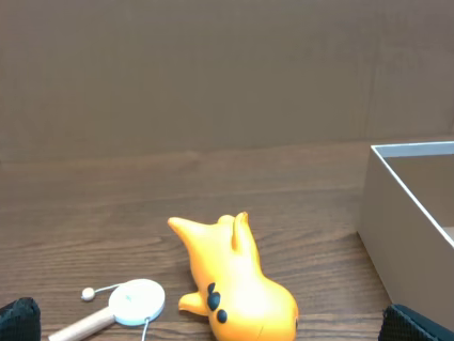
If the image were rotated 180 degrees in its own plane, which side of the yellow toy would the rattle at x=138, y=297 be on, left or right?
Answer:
right
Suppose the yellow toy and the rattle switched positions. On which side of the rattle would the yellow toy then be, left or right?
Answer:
left
